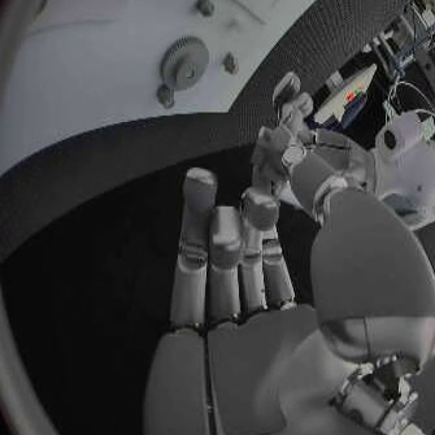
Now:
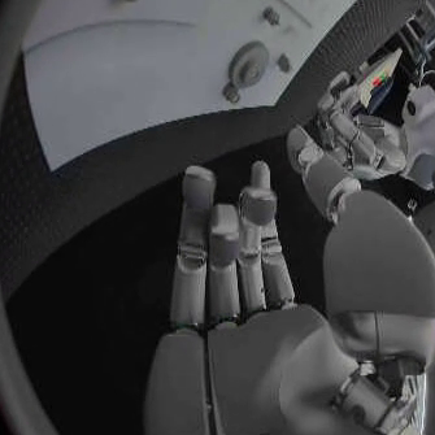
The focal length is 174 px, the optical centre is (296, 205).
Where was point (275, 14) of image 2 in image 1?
[211, 5]
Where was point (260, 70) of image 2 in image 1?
[196, 70]
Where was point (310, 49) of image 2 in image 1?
[265, 50]
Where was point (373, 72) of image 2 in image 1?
[347, 86]
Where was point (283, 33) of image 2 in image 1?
[226, 28]
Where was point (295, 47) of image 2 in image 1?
[243, 46]
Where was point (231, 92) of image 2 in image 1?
[166, 95]
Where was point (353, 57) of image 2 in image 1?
[321, 65]
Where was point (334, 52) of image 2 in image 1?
[296, 56]
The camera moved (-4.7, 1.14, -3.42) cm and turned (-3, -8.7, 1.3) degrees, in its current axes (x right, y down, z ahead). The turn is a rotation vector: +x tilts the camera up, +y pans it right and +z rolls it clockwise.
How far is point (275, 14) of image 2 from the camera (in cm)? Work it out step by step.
Match in image 1: (211, 5)
Lens distortion: too large to triangulate
Depth by eye: about 14.7 cm
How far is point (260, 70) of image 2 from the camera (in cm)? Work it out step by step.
Match in image 1: (196, 70)
Lens distortion: too large to triangulate
Depth by eye: about 20.6 cm
